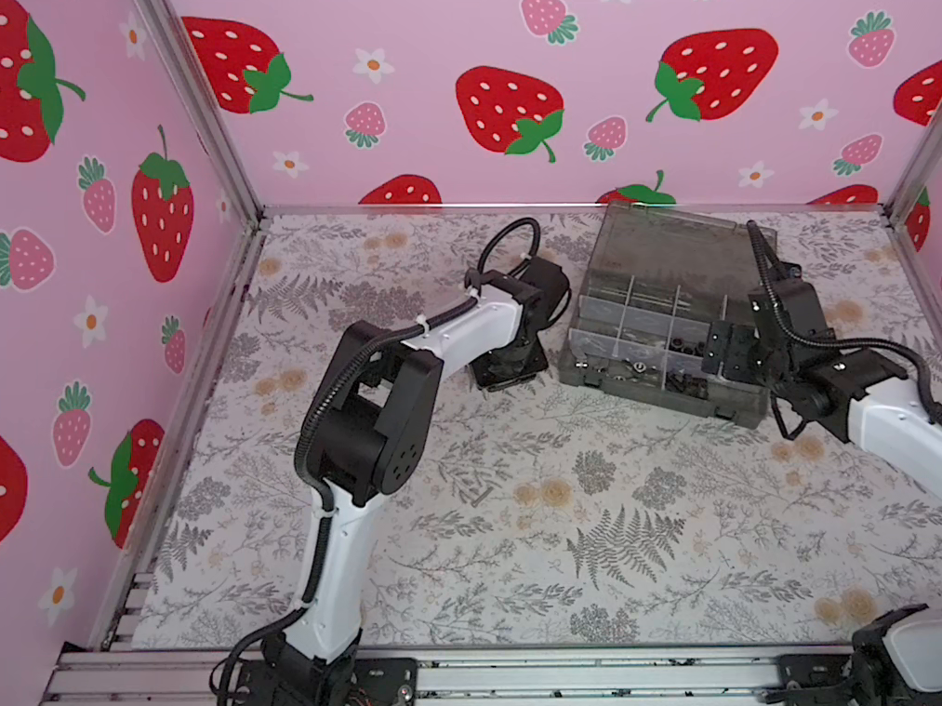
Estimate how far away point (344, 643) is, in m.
0.647
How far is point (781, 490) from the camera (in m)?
0.907
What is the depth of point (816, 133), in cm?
115.1
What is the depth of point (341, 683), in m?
0.662
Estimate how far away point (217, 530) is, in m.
0.873
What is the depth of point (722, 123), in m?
1.132
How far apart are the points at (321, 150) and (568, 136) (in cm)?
42.7
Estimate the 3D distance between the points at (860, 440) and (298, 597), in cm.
52.6
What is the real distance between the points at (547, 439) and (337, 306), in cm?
41.2
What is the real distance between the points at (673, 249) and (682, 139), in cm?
19.1
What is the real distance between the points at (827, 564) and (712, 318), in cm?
34.8
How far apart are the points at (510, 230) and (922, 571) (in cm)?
68.1
